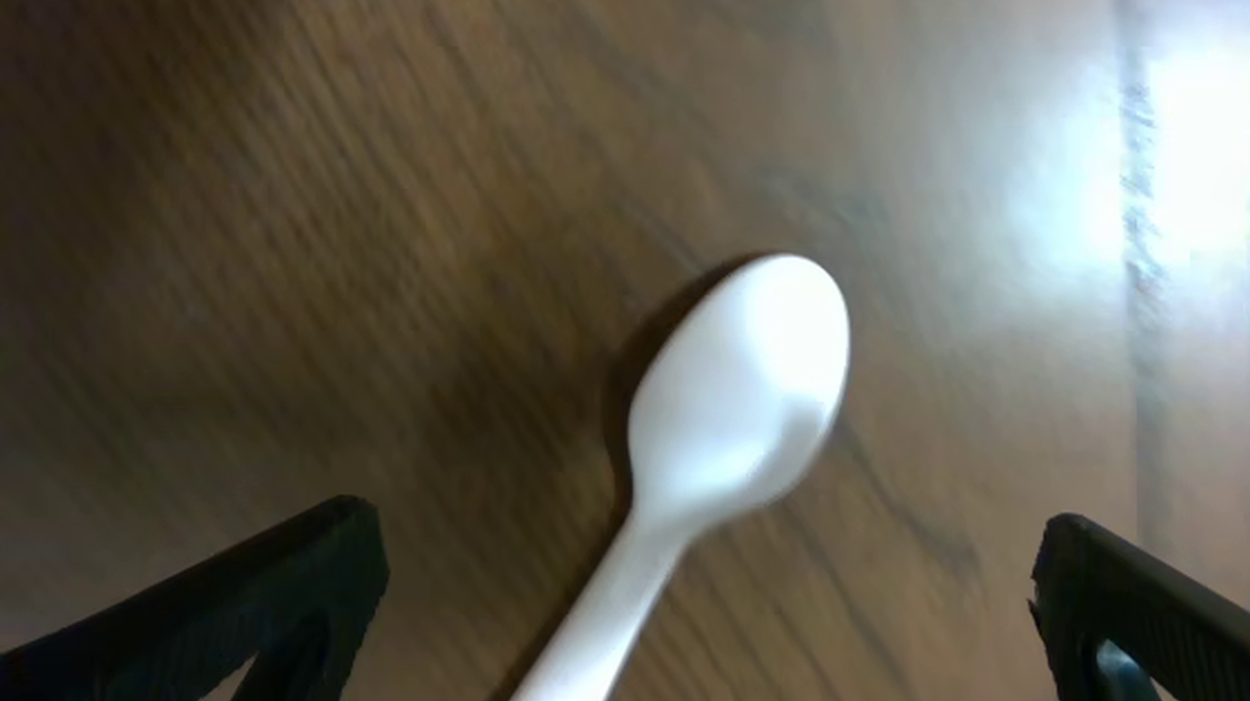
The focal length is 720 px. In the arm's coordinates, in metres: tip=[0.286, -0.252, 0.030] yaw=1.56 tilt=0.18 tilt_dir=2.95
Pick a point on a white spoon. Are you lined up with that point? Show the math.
White spoon: at (742, 384)
Where the gripper would land: (697, 440)
Gap right in the image ≈ 0.008 m
Gap up in the image ≈ 0.010 m
Image right, in the arm's axes = (cos(yaw), sin(yaw)) = (cos(1.56), sin(1.56)) = (0.011, 1.000)
Image up, in the arm's axes = (-sin(yaw), cos(yaw)) = (-1.000, 0.011)
Move = gap right × image right + gap up × image up = 0.008 × (0.011, 1.000) + 0.010 × (-1.000, 0.011) = (-0.010, 0.008) m
Target = tip + move = (0.286, -0.252) + (-0.010, 0.008) = (0.276, -0.244) m
Distance to move = √((-0.010)² + 0.008²) = 0.013 m
Lined up (within 0.02 m)? 0.013 < 0.02, so yes
